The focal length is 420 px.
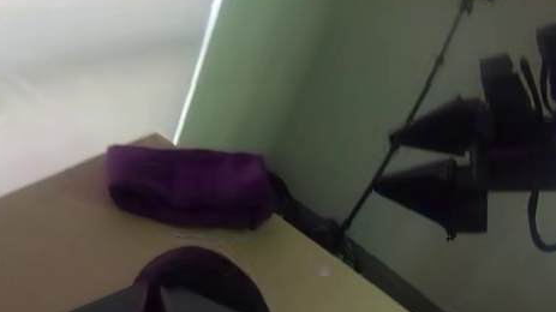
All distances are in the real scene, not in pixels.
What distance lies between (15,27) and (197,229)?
1.427 feet

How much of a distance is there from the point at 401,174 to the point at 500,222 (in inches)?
69.64

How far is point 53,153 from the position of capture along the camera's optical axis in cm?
73.7

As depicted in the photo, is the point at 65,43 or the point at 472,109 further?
the point at 65,43

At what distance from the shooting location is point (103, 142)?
2.883 feet

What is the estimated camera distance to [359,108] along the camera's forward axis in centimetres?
191.1

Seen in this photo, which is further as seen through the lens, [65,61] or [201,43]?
[201,43]

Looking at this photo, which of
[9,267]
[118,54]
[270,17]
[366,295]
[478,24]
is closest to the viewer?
[9,267]

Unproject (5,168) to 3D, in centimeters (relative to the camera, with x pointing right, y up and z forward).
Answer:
(-48.7, -1.8, 63.0)

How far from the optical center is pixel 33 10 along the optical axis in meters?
0.535

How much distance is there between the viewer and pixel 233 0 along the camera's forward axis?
107.0 centimetres

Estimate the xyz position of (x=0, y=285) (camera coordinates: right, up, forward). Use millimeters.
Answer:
(-327, -157, 399)

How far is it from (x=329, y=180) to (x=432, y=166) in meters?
1.792

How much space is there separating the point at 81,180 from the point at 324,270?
0.437 meters

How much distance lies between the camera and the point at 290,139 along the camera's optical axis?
2106mm

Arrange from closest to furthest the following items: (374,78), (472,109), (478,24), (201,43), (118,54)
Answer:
(472,109) < (118,54) < (201,43) < (478,24) < (374,78)

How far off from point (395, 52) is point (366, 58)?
5.46 inches

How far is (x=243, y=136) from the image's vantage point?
5.458 feet

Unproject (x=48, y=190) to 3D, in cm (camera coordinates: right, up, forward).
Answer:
(-35.0, -5.1, 56.5)

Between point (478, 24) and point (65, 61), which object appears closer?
point (65, 61)

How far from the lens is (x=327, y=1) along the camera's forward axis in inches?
67.59

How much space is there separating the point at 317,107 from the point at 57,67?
1468mm

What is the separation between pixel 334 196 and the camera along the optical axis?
210.7cm
